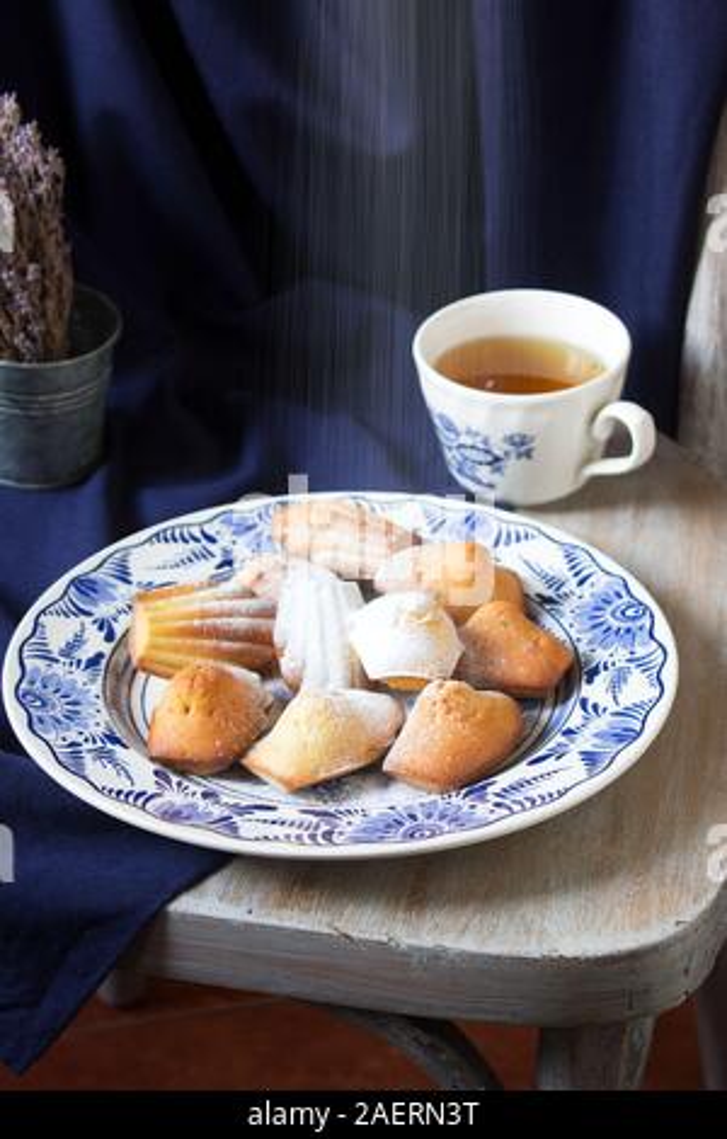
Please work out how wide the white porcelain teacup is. approx. 0.092 m
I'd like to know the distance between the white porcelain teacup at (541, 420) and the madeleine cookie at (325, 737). approx. 0.208 m
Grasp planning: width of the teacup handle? approx. 0.027 m
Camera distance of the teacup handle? approx. 1.095 m
